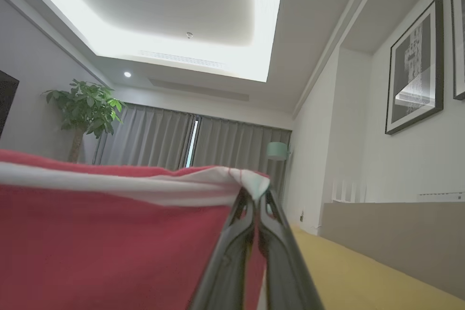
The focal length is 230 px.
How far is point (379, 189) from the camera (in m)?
1.454
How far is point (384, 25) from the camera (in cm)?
158.7
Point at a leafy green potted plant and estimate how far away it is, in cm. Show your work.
Pixel: (86, 107)
Edges: (76, 79), (100, 137)
Apparent size = √((100 - 76)² + (137 - 79)²) = 63 px
Physical size ≈ 76.9 cm
Depth = focal length · physical size / apparent size = 230 · 76.9 / 63 = 280.7 cm
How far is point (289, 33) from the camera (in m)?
2.150
